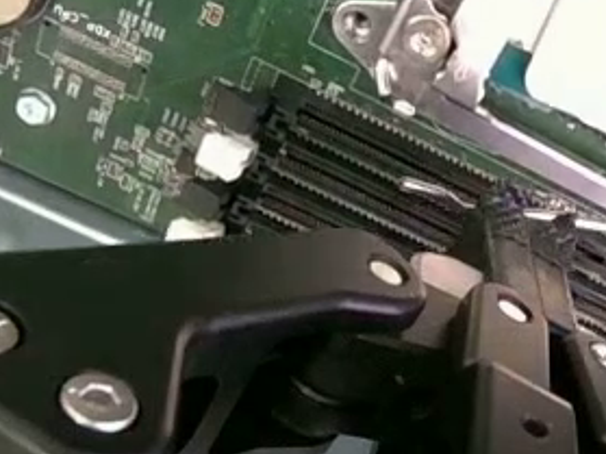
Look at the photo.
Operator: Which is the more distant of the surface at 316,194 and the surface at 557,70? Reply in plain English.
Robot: Looking at the surface at 316,194 and the surface at 557,70, the one further back is the surface at 316,194.
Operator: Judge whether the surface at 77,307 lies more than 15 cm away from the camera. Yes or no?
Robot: no
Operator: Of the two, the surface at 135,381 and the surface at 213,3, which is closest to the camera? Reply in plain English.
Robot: Between the surface at 135,381 and the surface at 213,3, the one more in the foreground is the surface at 135,381.
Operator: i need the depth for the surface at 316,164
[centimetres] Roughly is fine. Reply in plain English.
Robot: The estimated depth of the surface at 316,164 from the camera is 18 cm.
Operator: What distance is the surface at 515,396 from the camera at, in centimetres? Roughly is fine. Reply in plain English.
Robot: The photo places the surface at 515,396 at a depth of 9 cm.
